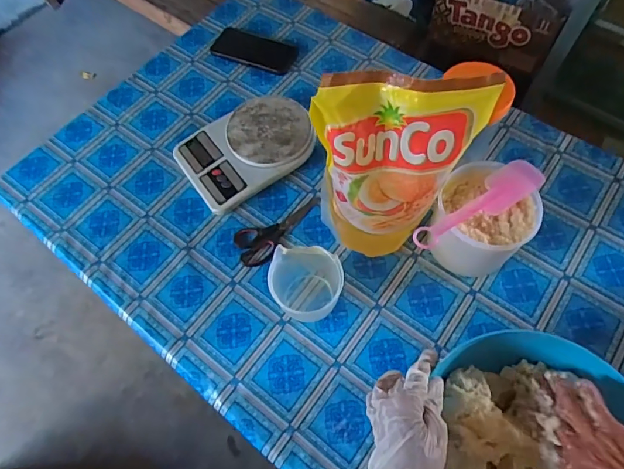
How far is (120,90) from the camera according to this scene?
784 millimetres

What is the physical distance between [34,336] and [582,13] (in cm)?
164.8

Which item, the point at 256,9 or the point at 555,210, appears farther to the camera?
the point at 256,9

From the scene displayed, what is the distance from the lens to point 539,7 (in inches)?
40.62

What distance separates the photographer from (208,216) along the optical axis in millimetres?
667

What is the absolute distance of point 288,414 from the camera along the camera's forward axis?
0.538 m

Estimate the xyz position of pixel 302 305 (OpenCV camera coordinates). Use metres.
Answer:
(-0.013, 0.100, 0.592)

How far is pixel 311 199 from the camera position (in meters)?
0.673

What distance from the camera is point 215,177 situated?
67.8 centimetres

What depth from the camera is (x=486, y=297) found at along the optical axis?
58.9 cm

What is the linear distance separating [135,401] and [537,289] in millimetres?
1120

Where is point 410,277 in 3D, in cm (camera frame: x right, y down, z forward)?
(14.2, 6.3, 60.9)

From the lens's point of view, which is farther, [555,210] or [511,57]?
[511,57]

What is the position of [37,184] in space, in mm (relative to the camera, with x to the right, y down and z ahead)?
(-459, -84, 700)

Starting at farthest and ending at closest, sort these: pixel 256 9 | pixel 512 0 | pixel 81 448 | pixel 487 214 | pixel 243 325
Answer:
pixel 81 448, pixel 512 0, pixel 256 9, pixel 243 325, pixel 487 214

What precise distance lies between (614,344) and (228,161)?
61.0 cm

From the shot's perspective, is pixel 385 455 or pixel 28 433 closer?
pixel 385 455

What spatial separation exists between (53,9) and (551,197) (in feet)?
6.822

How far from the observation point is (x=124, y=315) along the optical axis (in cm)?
60.5

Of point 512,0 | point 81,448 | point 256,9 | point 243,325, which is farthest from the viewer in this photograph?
point 81,448

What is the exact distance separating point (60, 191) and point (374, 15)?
3.508ft

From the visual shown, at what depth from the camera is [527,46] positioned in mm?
1018

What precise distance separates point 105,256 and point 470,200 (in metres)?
0.542
